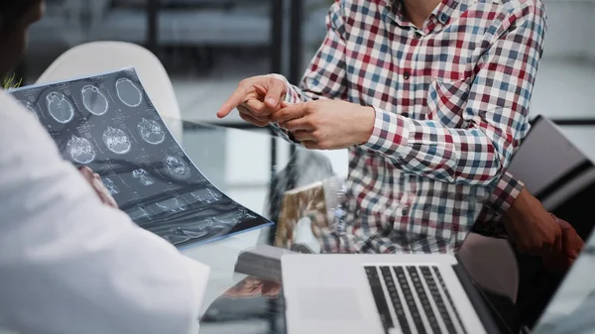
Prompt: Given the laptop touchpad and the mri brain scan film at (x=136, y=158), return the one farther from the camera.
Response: the mri brain scan film

